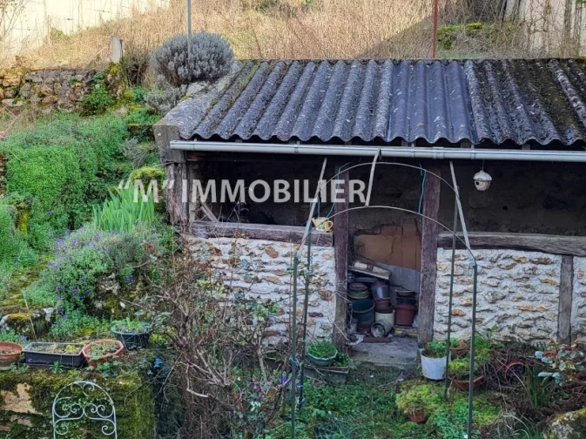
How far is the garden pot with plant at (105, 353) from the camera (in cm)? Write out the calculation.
Opposite edges: (84, 357), (122, 342)
Real span ≈ 32.3 cm
Span in the image = √((122 - 84)² + (357 - 342)²) = 41 px
Focal length ≈ 650 px
Depth = focal length · real span / span in the image = 650 · 32.3 / 41 = 512.1 cm
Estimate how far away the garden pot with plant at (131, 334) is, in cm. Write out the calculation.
Opposite edges: (111, 330), (151, 330)
Real span ≈ 33.4 cm
Span in the image = 151 - 111 = 40 px
Depth = focal length · real span / span in the image = 650 · 33.4 / 40 = 542.8 cm
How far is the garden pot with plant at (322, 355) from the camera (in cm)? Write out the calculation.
Opposite edges: (306, 352), (338, 352)
Real span ≈ 33.5 cm
Span in the image = 338 - 306 = 32 px
Depth = focal length · real span / span in the image = 650 · 33.5 / 32 = 680.5 cm
